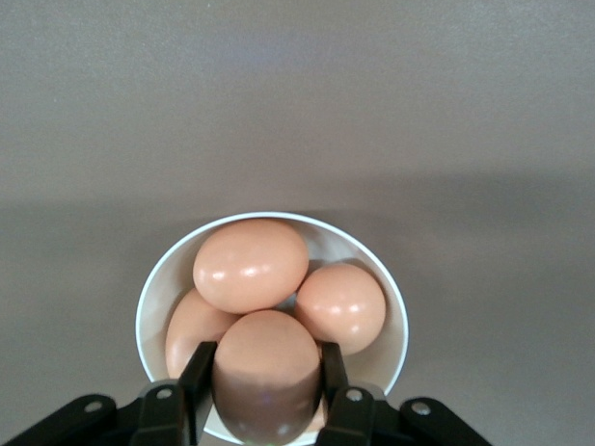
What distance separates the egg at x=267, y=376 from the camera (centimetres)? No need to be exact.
The depth is 13 cm.

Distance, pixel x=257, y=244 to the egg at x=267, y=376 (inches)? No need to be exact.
roughly 2 in

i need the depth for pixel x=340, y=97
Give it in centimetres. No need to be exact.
It's about 18 cm away.

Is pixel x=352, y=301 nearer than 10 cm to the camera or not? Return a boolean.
False

